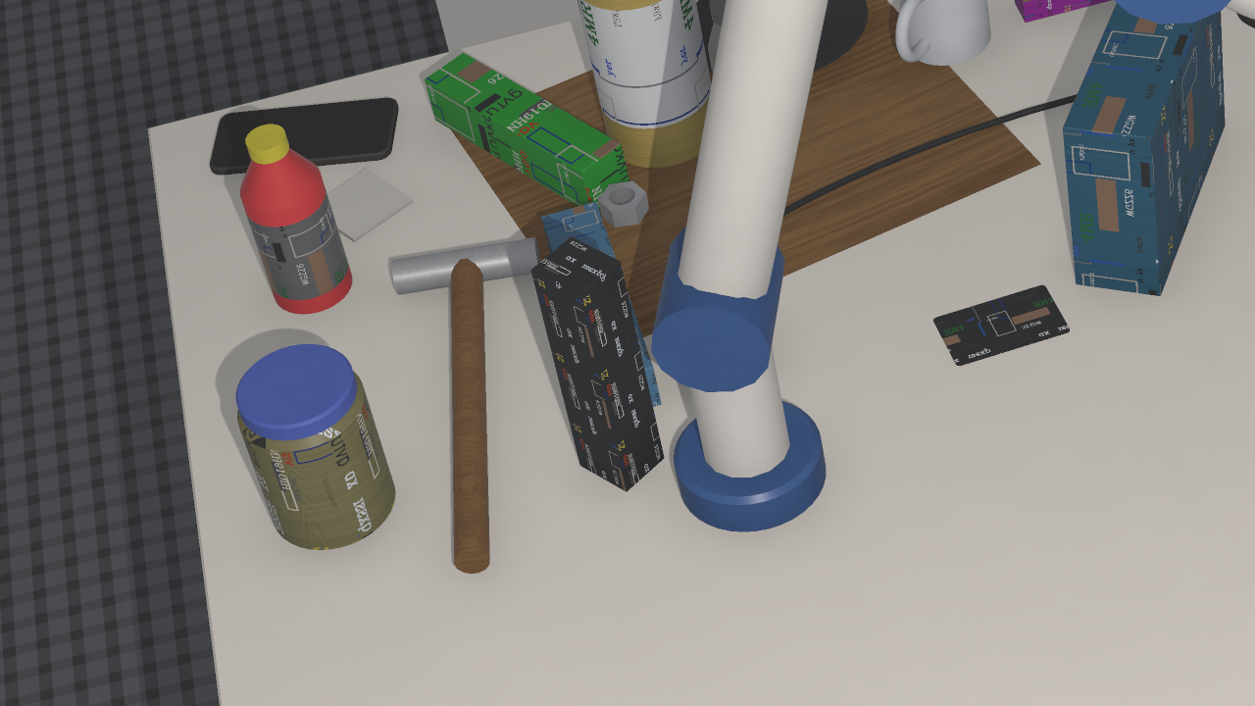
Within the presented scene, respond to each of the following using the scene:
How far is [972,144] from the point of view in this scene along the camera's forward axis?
2.319 m

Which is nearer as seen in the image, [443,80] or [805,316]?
[805,316]

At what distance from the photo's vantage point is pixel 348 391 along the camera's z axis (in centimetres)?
205.2

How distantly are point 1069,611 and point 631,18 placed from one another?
582mm

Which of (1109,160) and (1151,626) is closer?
(1151,626)

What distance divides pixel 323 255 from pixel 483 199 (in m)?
0.157

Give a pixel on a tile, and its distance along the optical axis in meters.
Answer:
(365, 204), 2.382 meters

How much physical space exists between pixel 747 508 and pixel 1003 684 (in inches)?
8.72

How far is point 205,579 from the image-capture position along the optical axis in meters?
2.121

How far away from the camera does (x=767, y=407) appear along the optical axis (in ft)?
6.636

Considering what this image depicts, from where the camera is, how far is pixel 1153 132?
6.789ft

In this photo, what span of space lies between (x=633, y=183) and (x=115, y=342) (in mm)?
1334

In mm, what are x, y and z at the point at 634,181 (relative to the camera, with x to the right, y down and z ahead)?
(6, -133, 2353)

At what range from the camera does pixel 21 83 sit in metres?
3.908

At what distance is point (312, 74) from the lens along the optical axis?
12.535ft

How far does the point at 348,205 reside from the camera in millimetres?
2385

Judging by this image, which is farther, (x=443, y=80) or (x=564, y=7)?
(x=564, y=7)

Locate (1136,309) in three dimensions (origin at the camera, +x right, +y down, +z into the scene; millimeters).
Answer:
(364, -31, 2161)
